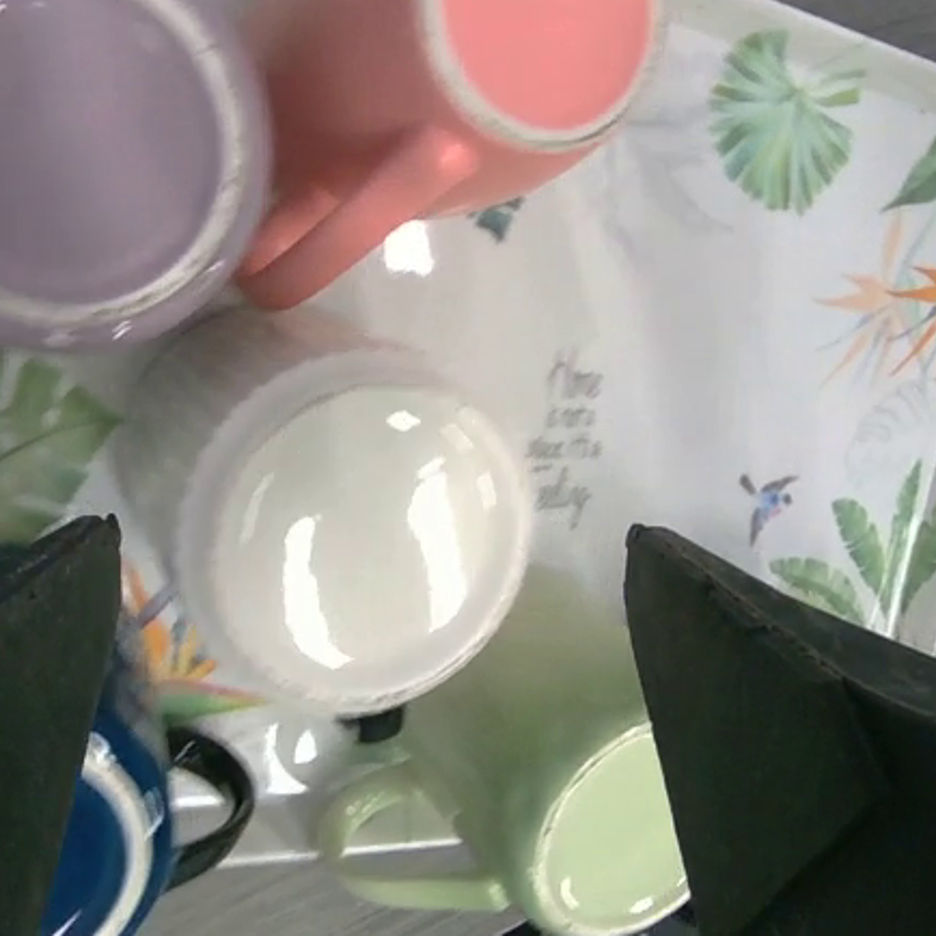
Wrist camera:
Turn the image a quarter turn anticlockwise: which of the blue mug or the handle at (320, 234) is then nearer the left-hand edge?
=> The handle.
Which direction, right or left, would the handle need to go to end up on the other side of the blue mug as seen by the camera?
=> Left.
In a swap of the blue mug and the handle, is the handle's trip across the image toward the right or left?
=> Left.
